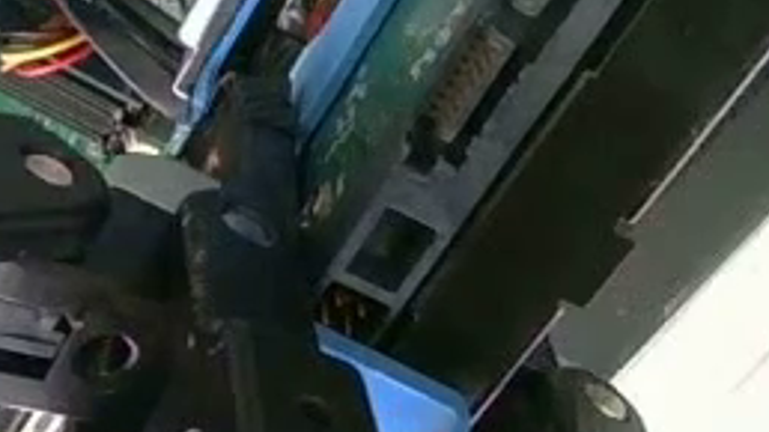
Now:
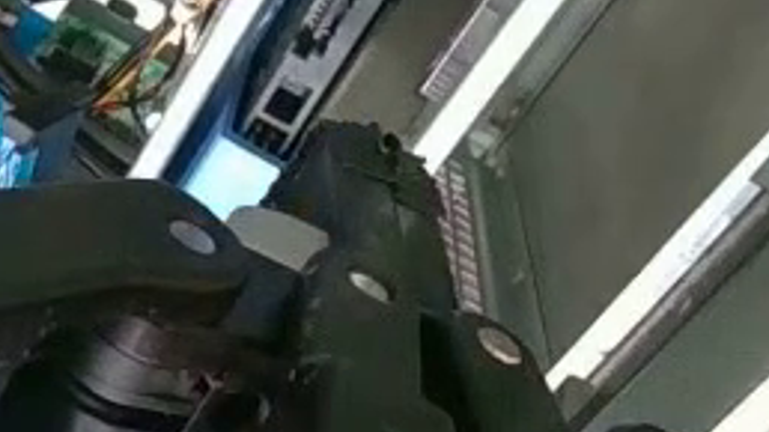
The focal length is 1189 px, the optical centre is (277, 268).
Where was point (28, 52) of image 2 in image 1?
out of view
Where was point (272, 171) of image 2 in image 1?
out of view
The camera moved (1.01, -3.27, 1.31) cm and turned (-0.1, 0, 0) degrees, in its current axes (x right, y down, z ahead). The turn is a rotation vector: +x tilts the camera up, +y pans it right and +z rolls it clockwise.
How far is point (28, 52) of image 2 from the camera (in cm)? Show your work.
Same point in image 1: out of view, so can't triangulate
Estimated depth ≈ 29.1 cm
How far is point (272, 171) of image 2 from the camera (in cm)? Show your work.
Same point in image 1: out of view, so can't triangulate
Estimated depth ≈ 19.9 cm
